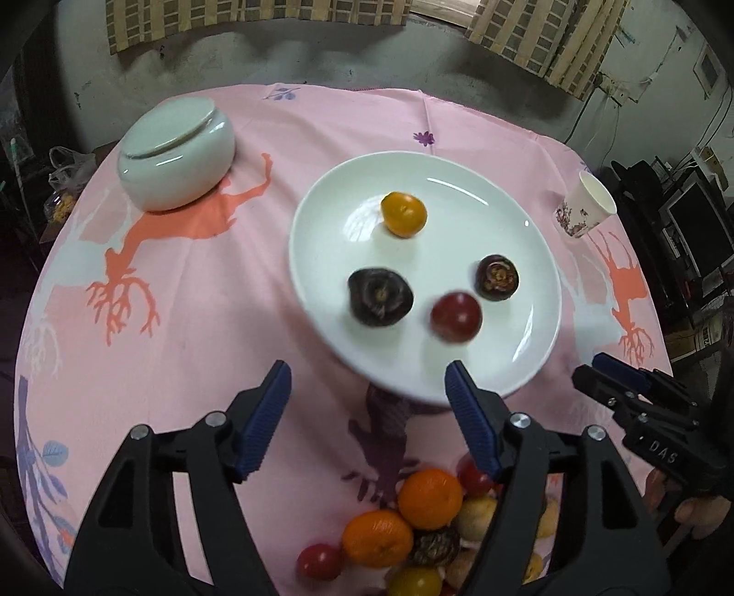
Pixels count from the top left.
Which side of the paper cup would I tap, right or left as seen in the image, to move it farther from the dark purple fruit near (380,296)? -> left
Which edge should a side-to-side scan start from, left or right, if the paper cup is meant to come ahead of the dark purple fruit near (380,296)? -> right
